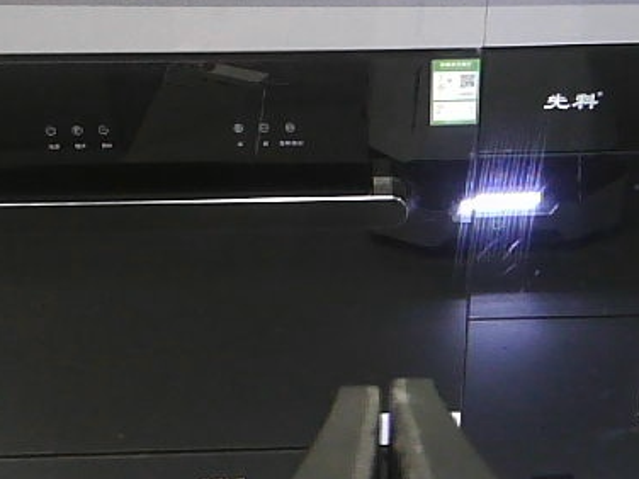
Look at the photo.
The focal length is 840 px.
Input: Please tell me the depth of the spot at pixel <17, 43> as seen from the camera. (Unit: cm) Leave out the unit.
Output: 75
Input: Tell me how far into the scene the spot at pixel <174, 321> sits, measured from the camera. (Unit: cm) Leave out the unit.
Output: 91
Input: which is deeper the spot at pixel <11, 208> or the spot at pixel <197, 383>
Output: spot at pixel <197, 383>
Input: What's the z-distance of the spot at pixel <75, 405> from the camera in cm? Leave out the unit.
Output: 98
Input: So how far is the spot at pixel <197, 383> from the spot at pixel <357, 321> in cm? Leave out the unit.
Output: 20
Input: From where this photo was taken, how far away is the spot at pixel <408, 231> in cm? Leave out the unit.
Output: 85
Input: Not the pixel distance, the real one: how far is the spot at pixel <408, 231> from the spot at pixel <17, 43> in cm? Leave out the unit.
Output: 40
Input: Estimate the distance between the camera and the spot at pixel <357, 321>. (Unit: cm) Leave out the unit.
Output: 91
